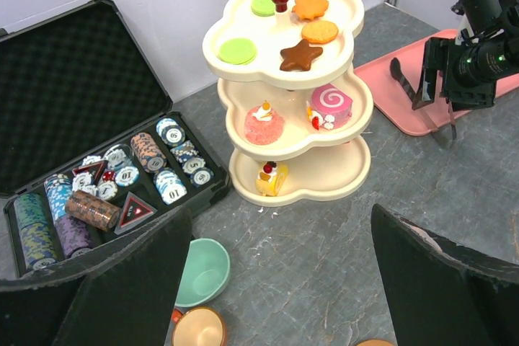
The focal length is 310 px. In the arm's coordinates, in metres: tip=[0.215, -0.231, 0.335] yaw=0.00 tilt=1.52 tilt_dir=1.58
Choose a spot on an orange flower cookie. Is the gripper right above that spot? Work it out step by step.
Orange flower cookie: at (320, 32)
Where the gripper would land: (306, 334)
Gap right in the image ~ 0.039 m
Gap up in the image ~ 0.277 m
Image right, in the arm's axes = (cos(yaw), sin(yaw)) = (cos(0.00), sin(0.00)) = (1.000, 0.000)
Image up, in the arm's axes = (-sin(yaw), cos(yaw)) = (0.000, 1.000)
Move = gap right * image right + gap up * image up = 0.039 * (1.000, 0.000) + 0.277 * (0.000, 1.000) = (0.039, 0.277) m
New position = tip + move = (0.215, -0.231) + (0.039, 0.277) = (0.254, 0.046) m
Distance to move = sqrt(0.039**2 + 0.277**2) = 0.280 m
Lined up (within 0.02 m)? 0.280 >= 0.02, so no
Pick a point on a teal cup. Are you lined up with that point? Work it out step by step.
Teal cup: at (205, 277)
Where the gripper would land: (306, 334)
Gap right in the image ~ -0.145 m
Gap up in the image ~ 0.078 m
Image right, in the arm's axes = (cos(yaw), sin(yaw)) = (cos(0.00), sin(0.00)) = (1.000, 0.000)
Image up, in the arm's axes = (-sin(yaw), cos(yaw)) = (0.000, 1.000)
Move = gap right * image right + gap up * image up = -0.145 * (1.000, 0.000) + 0.078 * (0.000, 1.000) = (-0.145, 0.078) m
New position = tip + move = (0.215, -0.231) + (-0.145, 0.078) = (0.070, -0.153) m
Distance to move = sqrt((-0.145)**2 + 0.078**2) = 0.165 m
Lined up (within 0.02 m)? 0.165 >= 0.02, so no
